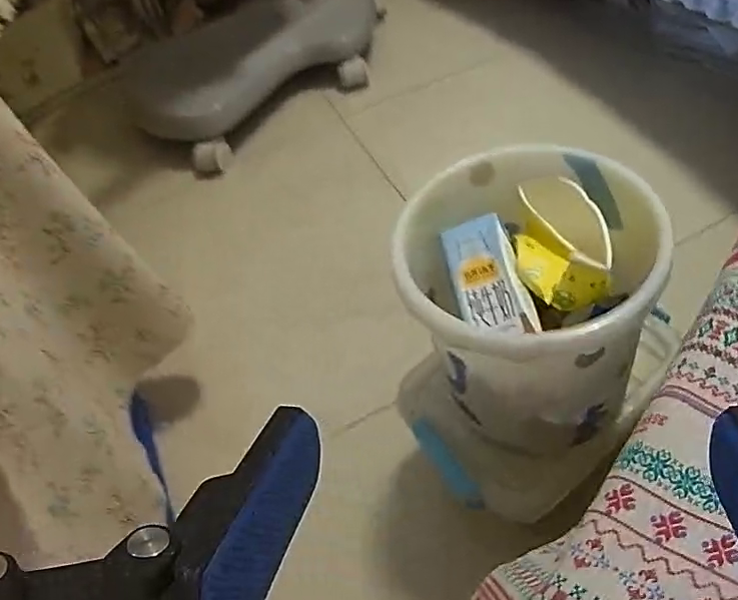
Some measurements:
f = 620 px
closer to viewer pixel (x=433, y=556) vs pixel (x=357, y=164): pixel (x=433, y=556)
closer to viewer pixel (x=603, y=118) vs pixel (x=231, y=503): pixel (x=231, y=503)
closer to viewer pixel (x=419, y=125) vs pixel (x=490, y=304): pixel (x=490, y=304)
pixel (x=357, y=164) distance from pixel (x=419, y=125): 0.140 metres
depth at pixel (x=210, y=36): 1.160 metres
